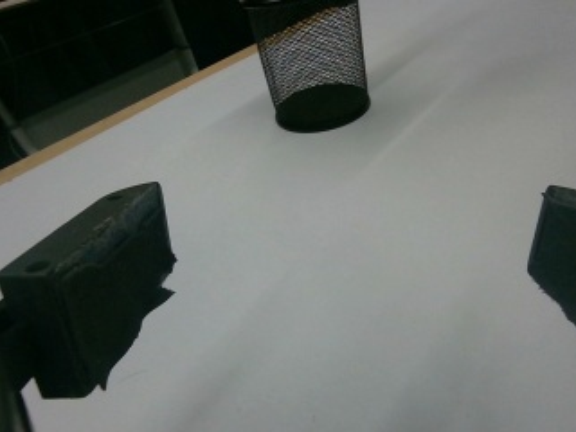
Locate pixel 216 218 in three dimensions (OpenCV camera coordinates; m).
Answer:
(-0.045, 0.002, 0.254)

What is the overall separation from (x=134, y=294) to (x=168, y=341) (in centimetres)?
11.8

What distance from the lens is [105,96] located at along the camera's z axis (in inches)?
65.43

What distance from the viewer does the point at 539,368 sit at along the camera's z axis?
0.134 m

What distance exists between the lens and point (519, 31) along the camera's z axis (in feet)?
1.291

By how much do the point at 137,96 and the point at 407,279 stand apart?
1796mm

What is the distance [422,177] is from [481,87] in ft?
0.448

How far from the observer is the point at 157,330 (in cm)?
19.3

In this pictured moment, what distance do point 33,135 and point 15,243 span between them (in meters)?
1.475

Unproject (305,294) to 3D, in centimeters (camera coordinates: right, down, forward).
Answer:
(0.9, 3.8, 18.9)

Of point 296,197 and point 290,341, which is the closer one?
point 290,341

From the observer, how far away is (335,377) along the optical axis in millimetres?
152

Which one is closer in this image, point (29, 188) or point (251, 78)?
point (29, 188)

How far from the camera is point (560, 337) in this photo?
0.140 m

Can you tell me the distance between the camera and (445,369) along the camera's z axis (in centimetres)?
14.2

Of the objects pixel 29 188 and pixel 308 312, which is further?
pixel 29 188

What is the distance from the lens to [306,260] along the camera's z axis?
206mm
